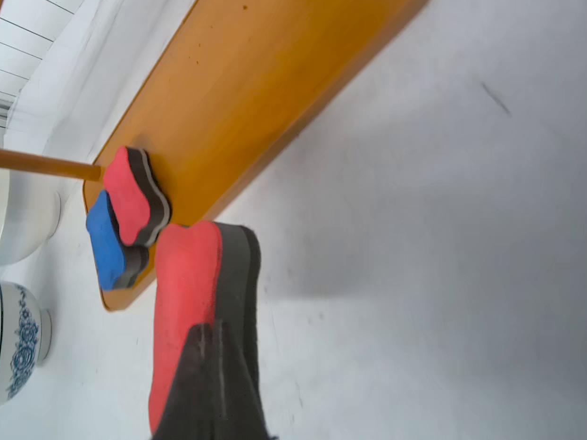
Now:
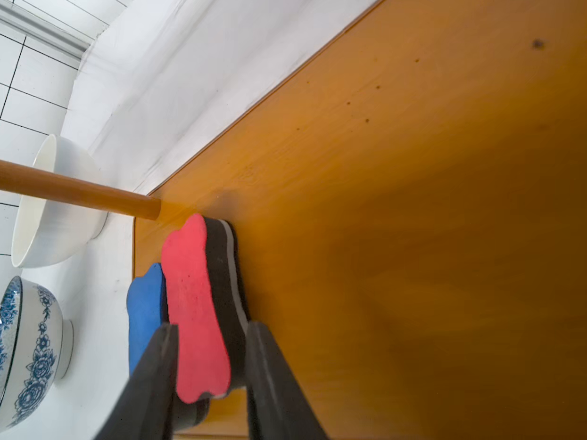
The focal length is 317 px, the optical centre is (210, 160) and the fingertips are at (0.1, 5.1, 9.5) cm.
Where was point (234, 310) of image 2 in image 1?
[150, 186]
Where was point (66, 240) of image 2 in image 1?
[30, 229]
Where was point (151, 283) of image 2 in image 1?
[100, 203]
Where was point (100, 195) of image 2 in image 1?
[55, 163]
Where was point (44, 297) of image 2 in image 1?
[21, 289]
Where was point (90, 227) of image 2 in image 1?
[49, 221]
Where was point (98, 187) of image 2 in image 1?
[53, 159]
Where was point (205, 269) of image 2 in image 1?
[130, 172]
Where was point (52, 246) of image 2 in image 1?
[19, 235]
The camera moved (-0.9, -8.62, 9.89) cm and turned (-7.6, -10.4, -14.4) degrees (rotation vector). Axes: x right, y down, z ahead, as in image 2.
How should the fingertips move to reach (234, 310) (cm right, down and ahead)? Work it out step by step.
Same point in image 1: (150, 186)
Lens distortion: small
With the camera's turn undone = (150, 186) rotated by (7.6, 10.4, 14.4) degrees = (208, 136)
Disparity in y = 136 - 310 = -174 px
Pixels from centre = 136 - 160 = -24 px
Depth = (focal length × move down - pixels from centre × move ahead) / disparity = (317 × (-8.62) - (-24) × 9.89) / (-174) = (-2732.54 - (-237.36)) / (-174) = -2495.18 / (-174) = 14.3 cm
Right of the camera ≈ 1.1 cm
Down from the camera ≈ 6.3 cm
Offset = (right, down, depth) - fingertips = (1.1, 6.3, 14.3) - (0.1, 5.1, 9.5) = (1.0, 1.2, 4.8) cm
Would the fingertips close on that exact spot? no
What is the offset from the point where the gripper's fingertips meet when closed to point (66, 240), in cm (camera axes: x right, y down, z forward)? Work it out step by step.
Same point in image 1: (30, 229)
Lens distortion: small
With the camera's turn undone = (30, 229) rotated by (7.6, 10.4, 14.4) degrees = (96, 147)
Disparity in y = 147 - 240 = -93 px
Pixels from centre = 147 - 160 = -13 px
Depth = (focal length × move down - pixels from centre × move ahead) / disparity = (317 × (-8.62) - (-13) × 9.89) / (-93) = (-2732.54 - (-128.57)) / (-93) = -2603.97 / (-93) = 28.0 cm
Right of the camera ≈ -12.8 cm
Down from the camera ≈ 6.6 cm
Offset = (right, down, depth) - fingertips = (-12.8, 6.6, 28.0) - (0.1, 5.1, 9.5) = (-12.9, 1.5, 18.5) cm
Would the fingertips close on that exact spot? no
